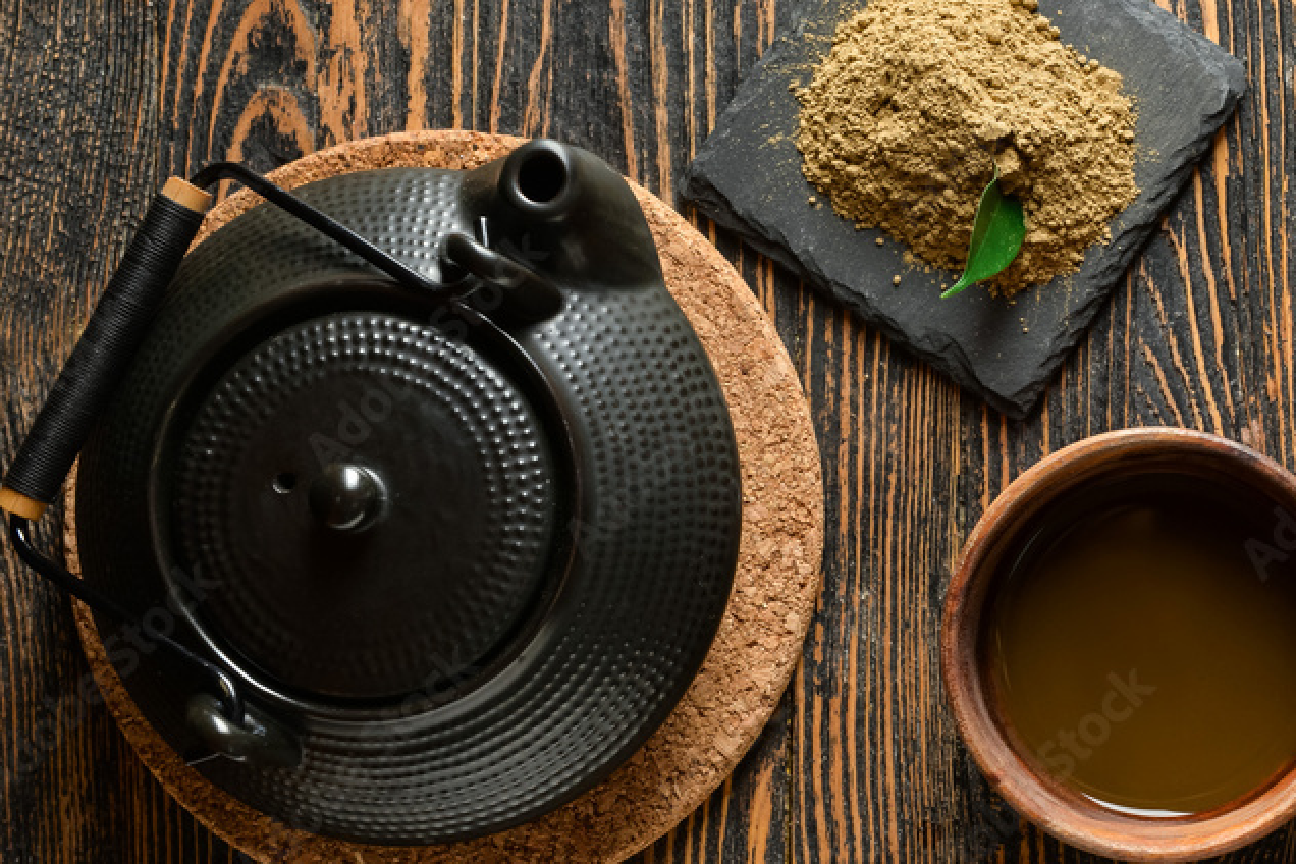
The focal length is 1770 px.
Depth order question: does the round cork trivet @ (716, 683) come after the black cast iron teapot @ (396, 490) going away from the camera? Yes.
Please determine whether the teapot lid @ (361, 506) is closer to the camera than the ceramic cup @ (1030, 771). Yes.
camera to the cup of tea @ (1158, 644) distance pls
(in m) Approx. 0.45 m.
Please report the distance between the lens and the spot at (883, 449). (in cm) Approx. 48 cm.
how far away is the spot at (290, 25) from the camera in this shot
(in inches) Approx. 19 in.
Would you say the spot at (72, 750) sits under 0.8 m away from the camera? Yes.
